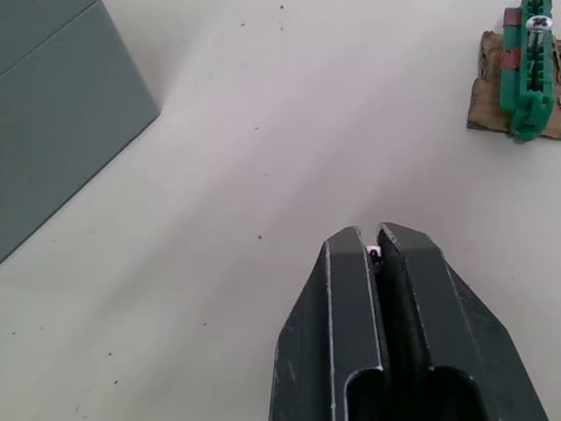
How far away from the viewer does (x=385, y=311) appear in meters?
0.075

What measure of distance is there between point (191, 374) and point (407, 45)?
116mm

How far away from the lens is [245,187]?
5.02 inches

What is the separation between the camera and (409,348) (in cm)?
6.1

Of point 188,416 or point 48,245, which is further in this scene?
point 48,245

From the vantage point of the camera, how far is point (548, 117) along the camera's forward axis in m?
0.114

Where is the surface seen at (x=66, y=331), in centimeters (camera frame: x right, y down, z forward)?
(-5.2, 3.0, 11.5)

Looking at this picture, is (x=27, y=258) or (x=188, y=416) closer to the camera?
(x=188, y=416)

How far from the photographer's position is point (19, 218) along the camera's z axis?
0.131 meters

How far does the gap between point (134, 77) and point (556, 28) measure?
13.1 centimetres

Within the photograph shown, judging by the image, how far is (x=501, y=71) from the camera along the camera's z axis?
0.131m

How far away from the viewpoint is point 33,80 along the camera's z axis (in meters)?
0.116

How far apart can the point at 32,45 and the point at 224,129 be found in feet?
0.170

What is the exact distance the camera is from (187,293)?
0.114m

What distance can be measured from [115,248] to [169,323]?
0.029m

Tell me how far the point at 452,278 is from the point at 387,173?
0.182 feet

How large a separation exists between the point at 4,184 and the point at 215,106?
61 millimetres

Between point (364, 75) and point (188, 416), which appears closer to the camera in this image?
point (188, 416)

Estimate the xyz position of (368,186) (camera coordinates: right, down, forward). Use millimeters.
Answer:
(24, -6, 121)

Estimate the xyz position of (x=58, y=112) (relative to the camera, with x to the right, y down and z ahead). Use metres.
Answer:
(-0.059, -0.026, 0.126)

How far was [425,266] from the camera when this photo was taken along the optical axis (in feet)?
0.237
